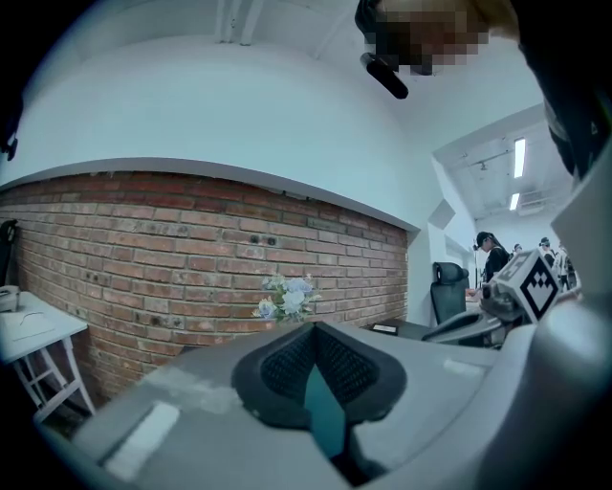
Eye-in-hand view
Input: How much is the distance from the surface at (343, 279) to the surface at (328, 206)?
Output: About 392 mm.
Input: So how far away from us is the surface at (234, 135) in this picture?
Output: About 425 mm.
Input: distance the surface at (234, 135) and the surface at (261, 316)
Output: About 637 mm.
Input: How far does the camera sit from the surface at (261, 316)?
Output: About 379 mm.
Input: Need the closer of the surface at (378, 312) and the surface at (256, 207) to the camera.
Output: The surface at (256, 207).
